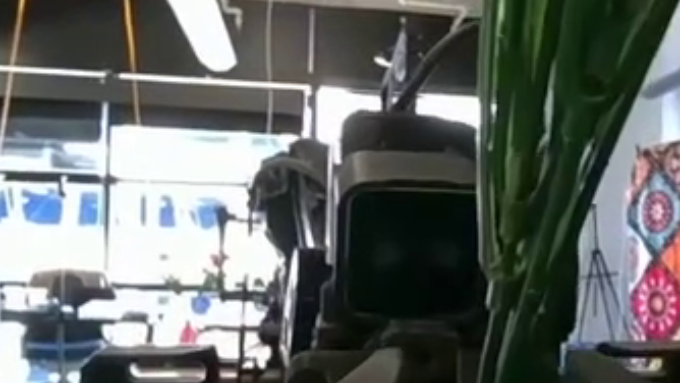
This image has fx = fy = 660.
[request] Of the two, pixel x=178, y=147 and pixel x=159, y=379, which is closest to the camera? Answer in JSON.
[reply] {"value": "pixel x=159, y=379"}
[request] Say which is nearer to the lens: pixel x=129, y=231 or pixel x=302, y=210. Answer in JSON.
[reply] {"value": "pixel x=302, y=210"}
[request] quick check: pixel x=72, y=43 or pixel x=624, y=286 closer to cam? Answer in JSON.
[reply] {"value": "pixel x=624, y=286"}
